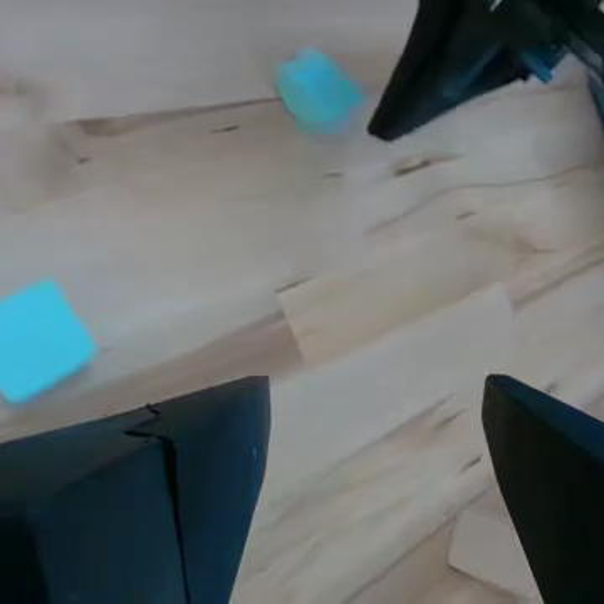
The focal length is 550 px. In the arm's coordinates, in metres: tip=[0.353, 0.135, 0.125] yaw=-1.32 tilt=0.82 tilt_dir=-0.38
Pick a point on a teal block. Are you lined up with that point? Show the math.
Teal block: pixel (29, 338)
Going straight down, the gripper lands at: (182, 432)
Gap right in the image ≈ -0.059 m
Gap up in the image ≈ 0.025 m
Image right, in the arm's axes = (cos(yaw), sin(yaw)) = (cos(-1.32), sin(-1.32)) = (0.248, -0.969)
Image up, in the arm's axes = (-sin(yaw), cos(yaw)) = (0.969, 0.248)
Move = gap right × image right + gap up × image up = -0.059 × (0.248, -0.969) + 0.025 × (0.969, 0.248) = (0.010, 0.063) m
New position = tip + move = (0.353, 0.135) + (0.010, 0.063) = (0.363, 0.198) m
Distance to move = √(0.010² + 0.063²) = 0.064 m
Lined up (within 0.02 m)? 0.064 ≥ 0.02, so no
